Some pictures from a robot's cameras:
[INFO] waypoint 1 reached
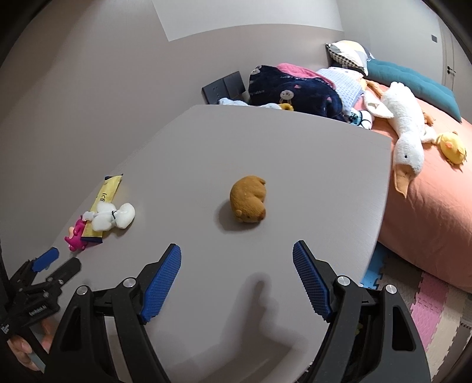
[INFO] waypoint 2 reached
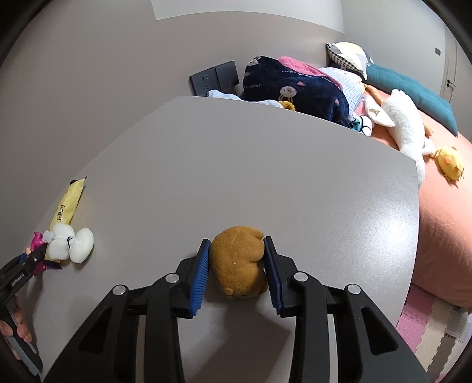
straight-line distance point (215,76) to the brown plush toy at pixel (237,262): 50.5 cm
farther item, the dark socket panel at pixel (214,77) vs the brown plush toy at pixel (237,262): The dark socket panel
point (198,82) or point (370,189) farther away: Point (198,82)
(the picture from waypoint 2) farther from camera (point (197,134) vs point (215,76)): Point (215,76)
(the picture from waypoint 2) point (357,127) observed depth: 53.5 cm
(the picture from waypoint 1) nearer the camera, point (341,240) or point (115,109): Point (341,240)
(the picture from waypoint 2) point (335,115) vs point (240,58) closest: Point (335,115)
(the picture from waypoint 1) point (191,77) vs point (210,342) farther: Point (191,77)
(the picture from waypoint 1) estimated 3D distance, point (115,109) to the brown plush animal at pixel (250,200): 39.1 cm
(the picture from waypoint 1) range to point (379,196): 15.4 cm
